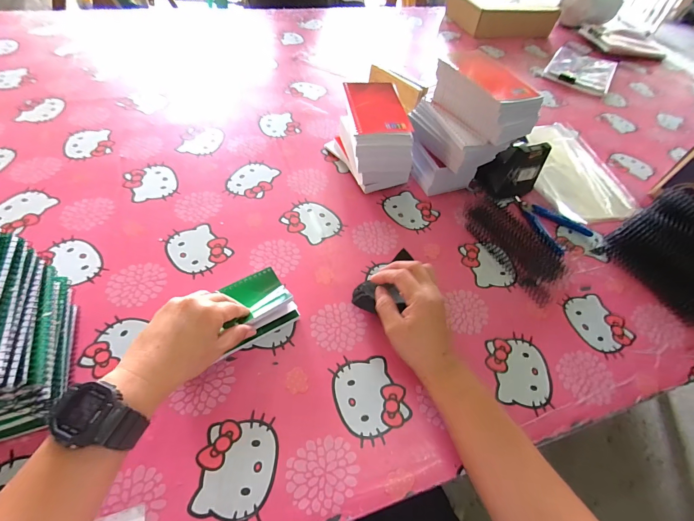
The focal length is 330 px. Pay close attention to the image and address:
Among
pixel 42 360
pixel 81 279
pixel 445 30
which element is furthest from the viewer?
pixel 445 30

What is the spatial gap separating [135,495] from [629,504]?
1.478 metres

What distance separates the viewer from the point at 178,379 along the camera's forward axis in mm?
281

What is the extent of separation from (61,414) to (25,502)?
0.164 feet

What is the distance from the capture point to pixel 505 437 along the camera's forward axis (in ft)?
1.017

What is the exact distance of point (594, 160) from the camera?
2.071ft

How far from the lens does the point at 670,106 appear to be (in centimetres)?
82.9

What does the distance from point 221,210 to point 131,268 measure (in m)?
0.142

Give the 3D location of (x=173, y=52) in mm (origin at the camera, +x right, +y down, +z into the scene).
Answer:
(-420, -503, 808)

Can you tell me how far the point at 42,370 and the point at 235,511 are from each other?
0.695 feet

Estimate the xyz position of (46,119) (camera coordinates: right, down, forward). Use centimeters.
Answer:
(-53.5, -25.1, 59.4)

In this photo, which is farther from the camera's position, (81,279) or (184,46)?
(184,46)

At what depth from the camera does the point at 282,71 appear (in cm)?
76.5

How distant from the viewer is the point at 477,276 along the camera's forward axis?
46.7cm

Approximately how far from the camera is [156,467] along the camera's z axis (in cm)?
30.9

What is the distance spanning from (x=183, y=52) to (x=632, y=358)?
3.444 feet

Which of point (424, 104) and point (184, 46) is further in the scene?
point (184, 46)

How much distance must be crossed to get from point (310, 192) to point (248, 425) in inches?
13.61

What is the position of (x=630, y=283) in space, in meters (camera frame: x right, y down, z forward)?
(0.407, 0.033, 0.481)

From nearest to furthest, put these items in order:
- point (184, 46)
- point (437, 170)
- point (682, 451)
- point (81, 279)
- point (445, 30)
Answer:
point (81, 279)
point (437, 170)
point (184, 46)
point (445, 30)
point (682, 451)

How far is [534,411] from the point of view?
1.212 feet

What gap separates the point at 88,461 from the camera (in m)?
0.226

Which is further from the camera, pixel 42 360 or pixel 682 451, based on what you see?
pixel 682 451
